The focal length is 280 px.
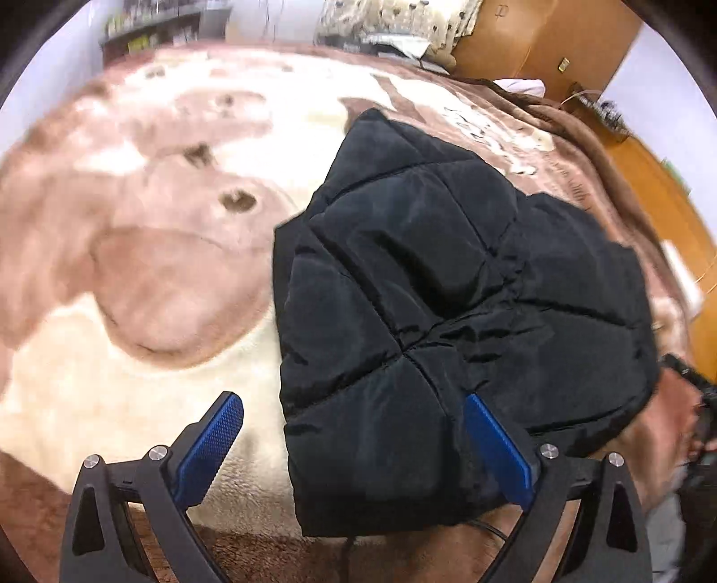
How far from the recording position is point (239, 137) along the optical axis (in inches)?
12.39

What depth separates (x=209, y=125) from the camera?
313mm

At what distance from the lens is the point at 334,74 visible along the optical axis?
1.879 ft

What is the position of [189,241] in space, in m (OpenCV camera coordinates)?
(-0.163, -0.070, 0.231)

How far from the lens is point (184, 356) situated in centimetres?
18.5

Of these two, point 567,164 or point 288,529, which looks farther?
point 567,164

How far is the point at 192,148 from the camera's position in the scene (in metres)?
0.286

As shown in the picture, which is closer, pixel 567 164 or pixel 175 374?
pixel 175 374

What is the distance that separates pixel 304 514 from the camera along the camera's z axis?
0.386ft

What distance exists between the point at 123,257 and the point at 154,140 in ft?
0.777

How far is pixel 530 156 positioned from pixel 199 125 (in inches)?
34.69

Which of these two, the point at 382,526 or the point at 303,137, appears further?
the point at 303,137

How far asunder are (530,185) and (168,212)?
2.281 feet

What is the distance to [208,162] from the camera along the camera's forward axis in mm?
285

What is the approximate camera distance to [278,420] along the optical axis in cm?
18.5

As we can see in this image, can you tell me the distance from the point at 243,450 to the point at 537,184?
2.517 ft

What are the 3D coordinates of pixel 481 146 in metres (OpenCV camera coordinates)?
(0.307, -0.402, 0.530)
